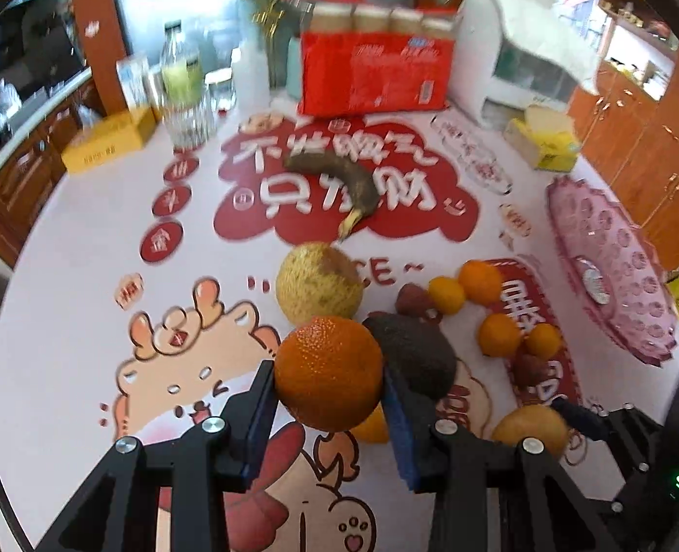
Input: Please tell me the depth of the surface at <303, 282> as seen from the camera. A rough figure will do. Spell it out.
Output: Twenty-one centimetres
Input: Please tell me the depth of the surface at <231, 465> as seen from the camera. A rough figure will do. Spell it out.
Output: Six centimetres
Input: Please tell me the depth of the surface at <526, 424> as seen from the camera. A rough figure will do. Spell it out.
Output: Fifteen centimetres
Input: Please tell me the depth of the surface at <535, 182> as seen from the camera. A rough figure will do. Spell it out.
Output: Forty-one centimetres
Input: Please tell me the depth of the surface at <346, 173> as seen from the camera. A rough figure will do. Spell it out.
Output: Thirty-three centimetres
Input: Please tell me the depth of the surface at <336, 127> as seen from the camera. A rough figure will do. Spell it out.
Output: Forty-three centimetres
